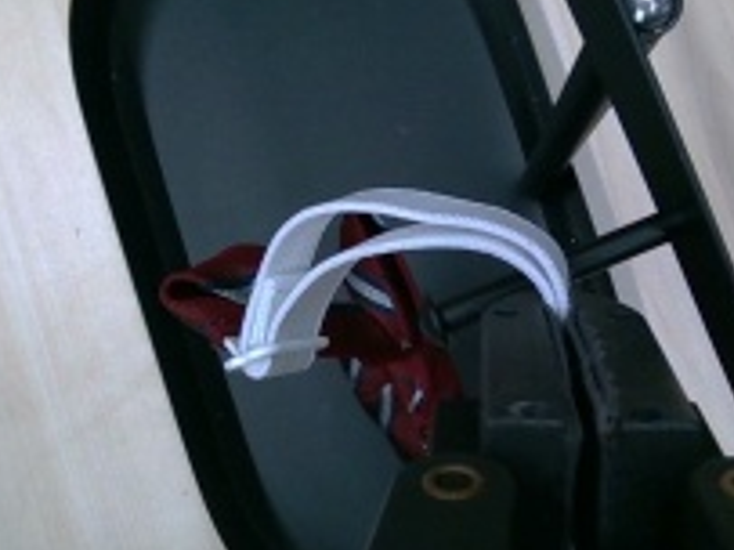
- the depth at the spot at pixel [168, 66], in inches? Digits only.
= 12.2
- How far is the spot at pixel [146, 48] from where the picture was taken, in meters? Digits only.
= 0.312
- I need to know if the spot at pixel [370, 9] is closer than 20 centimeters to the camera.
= no
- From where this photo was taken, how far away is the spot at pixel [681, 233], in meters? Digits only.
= 0.101
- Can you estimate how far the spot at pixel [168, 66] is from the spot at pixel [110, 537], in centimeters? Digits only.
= 17.7
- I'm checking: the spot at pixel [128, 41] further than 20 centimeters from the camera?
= yes
